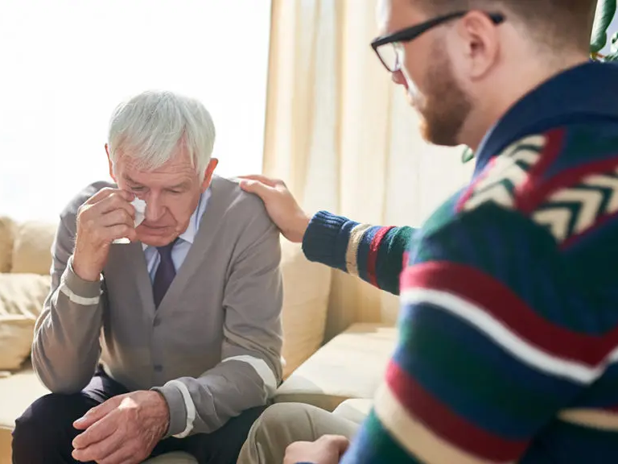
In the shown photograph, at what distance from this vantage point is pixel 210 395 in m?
1.49

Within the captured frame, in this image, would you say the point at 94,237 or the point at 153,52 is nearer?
the point at 94,237

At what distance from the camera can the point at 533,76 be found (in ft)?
2.76

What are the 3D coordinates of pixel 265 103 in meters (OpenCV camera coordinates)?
(-0.18, -0.53, 2.99)

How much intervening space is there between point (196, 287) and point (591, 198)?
1.11 m

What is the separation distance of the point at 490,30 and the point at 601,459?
47 cm

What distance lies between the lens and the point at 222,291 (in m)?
1.68

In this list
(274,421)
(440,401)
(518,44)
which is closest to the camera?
(440,401)

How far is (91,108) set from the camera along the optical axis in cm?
318

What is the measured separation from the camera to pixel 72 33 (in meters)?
3.15

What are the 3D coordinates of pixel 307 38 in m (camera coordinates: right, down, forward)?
(-0.01, -0.75, 2.86)

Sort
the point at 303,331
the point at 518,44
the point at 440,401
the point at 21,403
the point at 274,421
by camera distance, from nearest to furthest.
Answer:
the point at 440,401
the point at 518,44
the point at 274,421
the point at 21,403
the point at 303,331

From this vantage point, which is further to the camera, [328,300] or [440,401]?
[328,300]

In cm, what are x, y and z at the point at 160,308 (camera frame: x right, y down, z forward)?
(-34, 17, 164)

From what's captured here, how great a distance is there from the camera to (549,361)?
0.68 metres

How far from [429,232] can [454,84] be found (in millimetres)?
245

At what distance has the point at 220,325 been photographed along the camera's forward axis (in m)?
1.70

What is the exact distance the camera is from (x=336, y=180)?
2925 millimetres

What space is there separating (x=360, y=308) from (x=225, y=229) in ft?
4.64

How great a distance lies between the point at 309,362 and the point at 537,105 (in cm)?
160

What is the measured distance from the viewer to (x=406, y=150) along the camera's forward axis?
9.43 ft

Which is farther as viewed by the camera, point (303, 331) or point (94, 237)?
point (303, 331)

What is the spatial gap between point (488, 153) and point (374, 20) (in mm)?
2127
